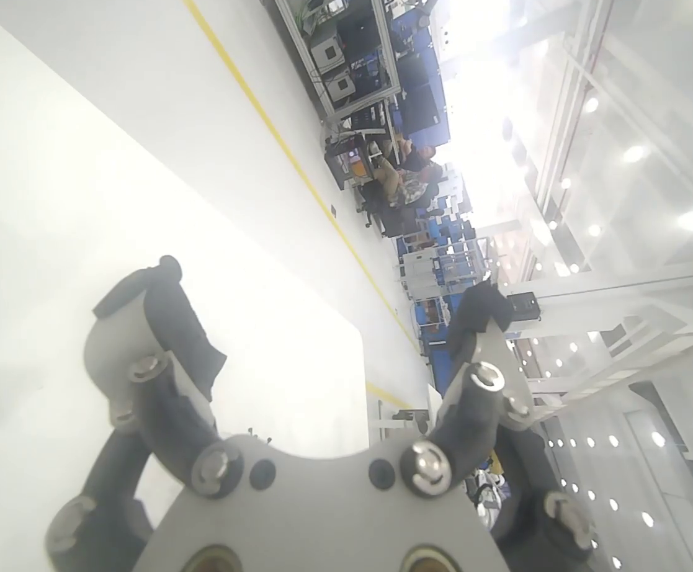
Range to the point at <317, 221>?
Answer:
100.7 inches.
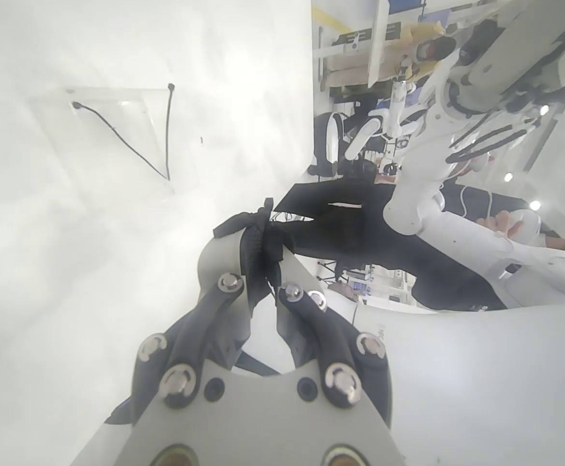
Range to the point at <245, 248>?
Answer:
4.3 inches.
